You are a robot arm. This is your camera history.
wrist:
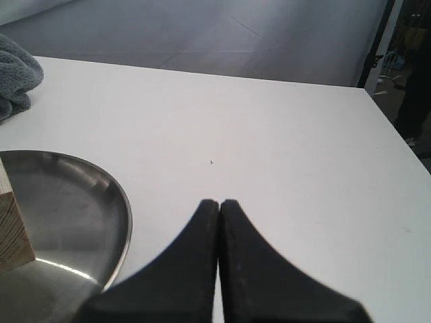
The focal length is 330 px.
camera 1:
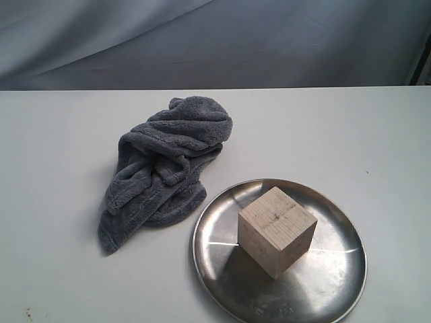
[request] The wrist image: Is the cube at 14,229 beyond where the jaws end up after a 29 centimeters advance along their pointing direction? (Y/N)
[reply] N.
